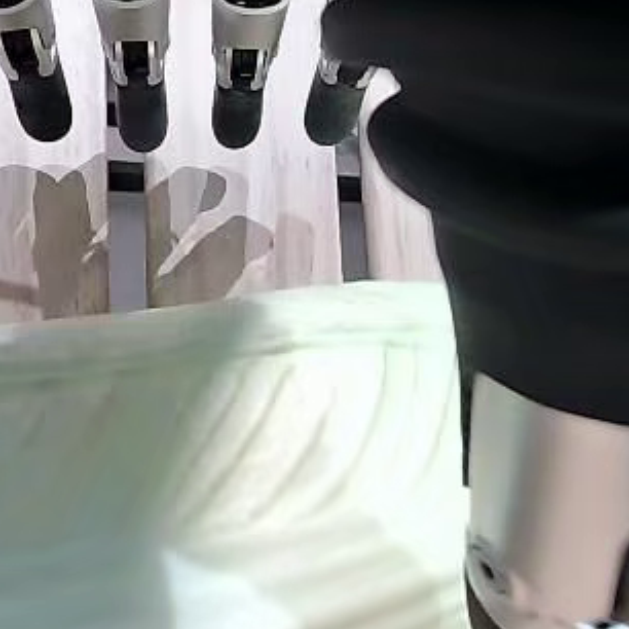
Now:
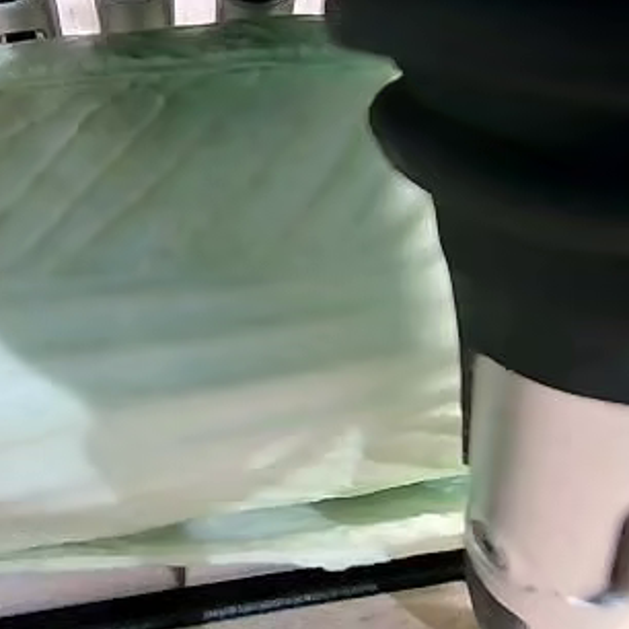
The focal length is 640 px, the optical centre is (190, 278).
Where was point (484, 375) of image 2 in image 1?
on the gripper
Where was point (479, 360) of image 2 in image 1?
on the gripper
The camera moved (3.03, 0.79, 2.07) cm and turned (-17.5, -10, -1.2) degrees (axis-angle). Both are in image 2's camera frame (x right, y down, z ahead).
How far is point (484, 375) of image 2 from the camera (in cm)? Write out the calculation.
Same point in image 1: it moves with the camera, so can't triangulate
Depth: about 6.7 cm
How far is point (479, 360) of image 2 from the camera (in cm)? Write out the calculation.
Same point in image 1: it moves with the camera, so can't triangulate
Depth: about 6.7 cm
